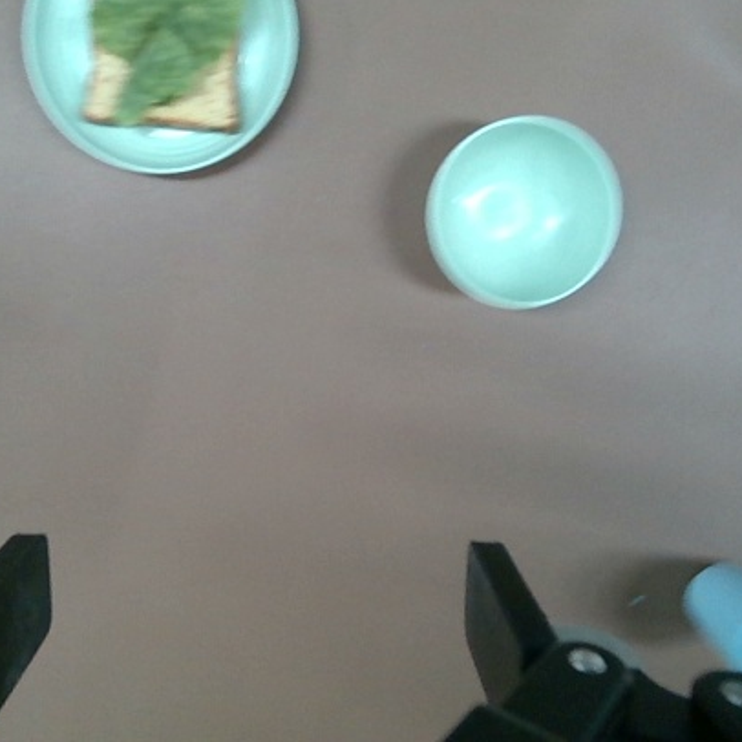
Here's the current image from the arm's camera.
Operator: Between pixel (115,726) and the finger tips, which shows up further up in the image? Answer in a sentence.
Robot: In the image, the finger tips appear further up.
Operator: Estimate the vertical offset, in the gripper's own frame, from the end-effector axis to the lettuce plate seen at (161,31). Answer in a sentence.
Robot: The TCP, moving up or down in the gripper's own frame to center on the lettuce plate seen at (161,31), needs to go 23.1 centimeters up.
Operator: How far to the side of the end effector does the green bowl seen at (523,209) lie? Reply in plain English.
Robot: Roughly 17.9 centimeters to the right for the green bowl seen at (523,209).
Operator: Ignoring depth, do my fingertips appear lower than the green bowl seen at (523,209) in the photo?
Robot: Yes.
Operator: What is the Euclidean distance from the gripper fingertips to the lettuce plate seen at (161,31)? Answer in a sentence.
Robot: I'd put it at 43.9 centimeters.
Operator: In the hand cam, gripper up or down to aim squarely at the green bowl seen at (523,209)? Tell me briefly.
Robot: Up, toward the green bowl seen at (523,209).
